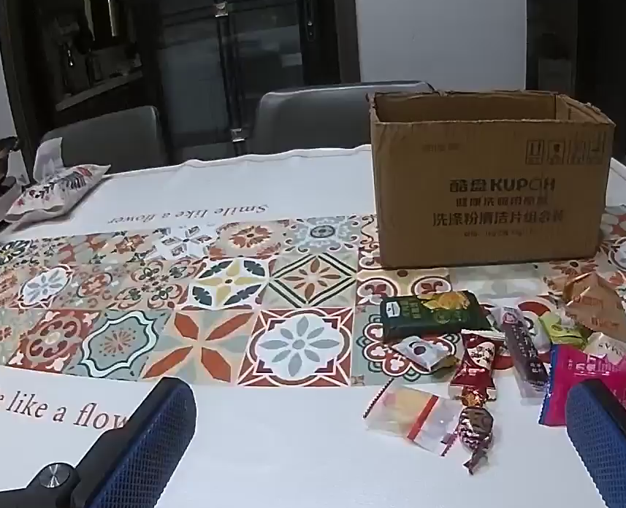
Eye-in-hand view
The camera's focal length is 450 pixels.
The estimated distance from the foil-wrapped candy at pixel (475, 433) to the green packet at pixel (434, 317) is 12 cm.
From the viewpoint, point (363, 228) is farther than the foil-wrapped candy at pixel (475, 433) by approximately 29 cm.
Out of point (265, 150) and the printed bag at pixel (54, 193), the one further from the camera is point (265, 150).
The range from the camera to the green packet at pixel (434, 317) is 36 cm.
